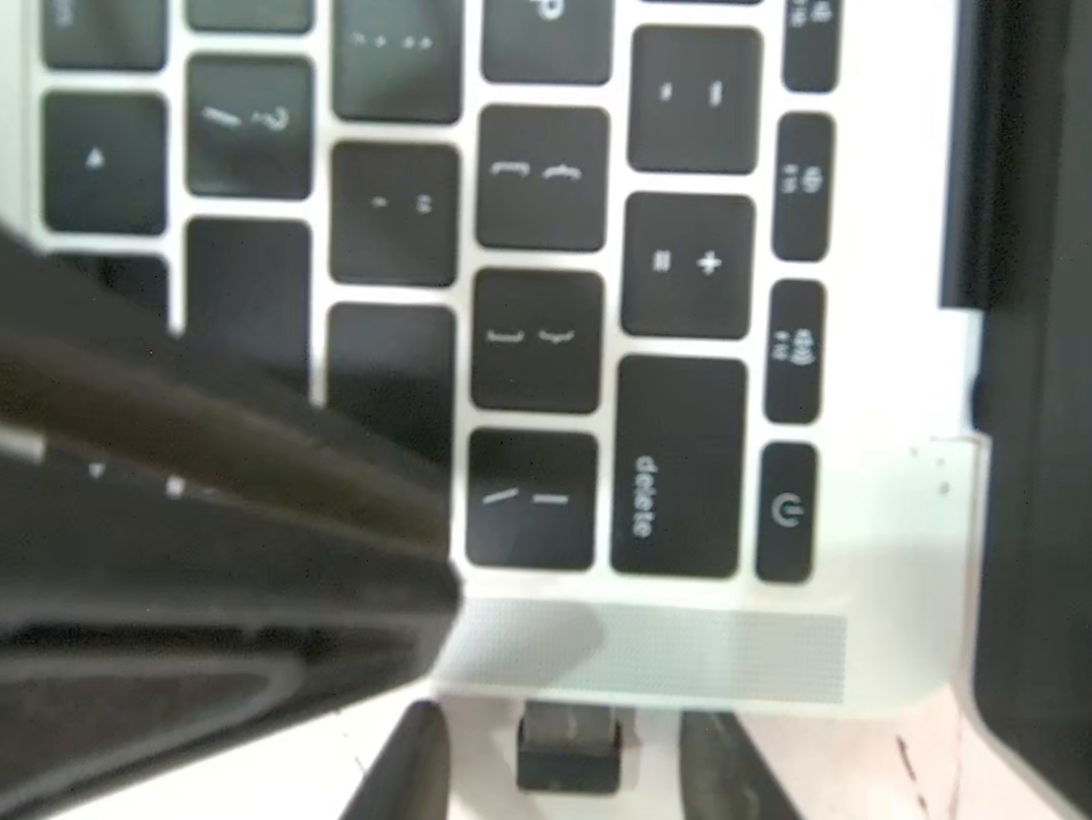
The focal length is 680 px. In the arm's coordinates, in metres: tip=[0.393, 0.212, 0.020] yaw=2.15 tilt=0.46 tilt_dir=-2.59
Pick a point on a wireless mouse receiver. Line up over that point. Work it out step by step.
Wireless mouse receiver: pixel (569, 748)
Going straight down, the gripper lands at: (562, 738)
Error right in the picture ~ 0.001 m
Error up in the picture ~ 0.000 m
Picture right, in the arm's axes = (cos(yaw), sin(yaw)) = (cos(2.15), sin(2.15)) = (-0.547, 0.837)
Picture up, in the arm's axes = (-sin(yaw), cos(yaw)) = (-0.837, -0.547)
Move = error right * picture right + error up * picture up = 0.001 * (-0.547, 0.837) + 0.000 * (-0.837, -0.547) = (-0.001, 0.001) m
Goal = tip + move = (0.393, 0.212) + (-0.001, 0.001) = (0.392, 0.213) m
Distance to move = sqrt((-0.001)**2 + 0.001**2) = 0.001 m
Already lined up (within 0.02 m)? 0.001 < 0.02, so yes
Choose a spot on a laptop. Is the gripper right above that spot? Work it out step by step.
Laptop: pixel (900, 555)
Going straight down, the gripper lands at: (562, 738)
Error right in the picture ~ 0.044 m
Error up in the picture ~ 0.026 m
Picture right, in the arm's axes = (cos(yaw), sin(yaw)) = (cos(2.15), sin(2.15)) = (-0.547, 0.837)
Picture up, in the arm's axes = (-sin(yaw), cos(yaw)) = (-0.837, -0.547)
Move = error right * picture right + error up * picture up = 0.044 * (-0.547, 0.837) + 0.026 * (-0.837, -0.547) = (-0.046, 0.023) m
Goal = tip + move = (0.393, 0.212) + (-0.046, 0.023) = (0.347, 0.235) m
Distance to move = sqrt((-0.046)**2 + 0.023**2) = 0.051 m
Lined up (within 0.02 m)? 0.051 >= 0.02, so no
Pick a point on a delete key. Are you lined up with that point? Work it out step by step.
Delete key: pixel (680, 469)
Going straight down, the gripper lands at: (562, 738)
Error right in the picture ~ 0.015 m
Error up in the picture ~ 0.037 m
Picture right, in the arm's axes = (cos(yaw), sin(yaw)) = (cos(2.15), sin(2.15)) = (-0.547, 0.837)
Picture up, in the arm's axes = (-sin(yaw), cos(yaw)) = (-0.837, -0.547)
Move = error right * picture right + error up * picture up = 0.015 * (-0.547, 0.837) + 0.037 * (-0.837, -0.547) = (-0.039, -0.008) m
Goal = tip + move = (0.393, 0.212) + (-0.039, -0.008) = (0.354, 0.204) m
Distance to move = sqrt((-0.039)**2 + (-0.008)**2) = 0.040 m
Lined up (within 0.02 m)? 0.040 >= 0.02, so no
